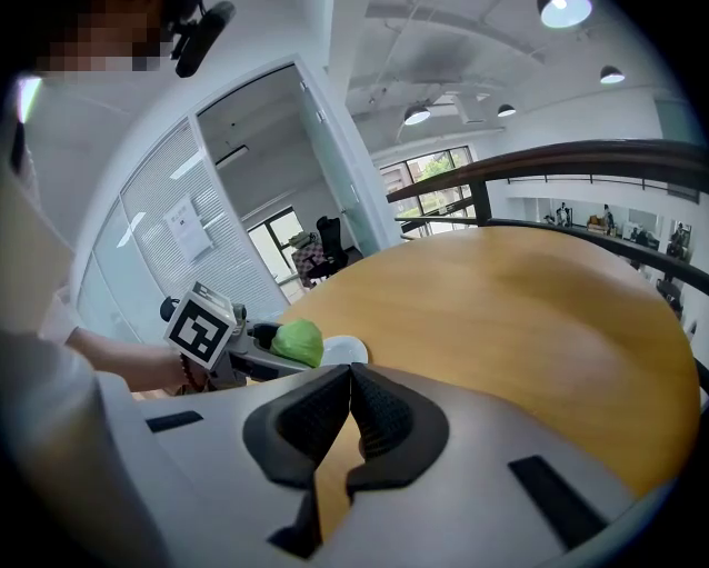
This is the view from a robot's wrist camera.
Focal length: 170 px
The cabbage located at (296, 341) and the dish located at (340, 350): distance?
11.4 cm
Work out how far the dish located at (340, 350) is from the camera's viewpoint.
30.5 cm
Determine whether the cabbage located at (296, 341) or the spot at (241, 163) is closer to the camera.
The cabbage located at (296, 341)
how far away is the spot at (358, 228) from the camera in this shot
163.6 cm
How far is the spot at (319, 301) beyond the spot at (420, 321) as seen from the camera?
27.5 cm
the spot at (501, 262) further than 20 cm from cam
True or false?
True
How far off is the spot at (238, 228) from whoever took this picture?
105.0 cm
What's the depth to the spot at (427, 146)?
355.7 cm
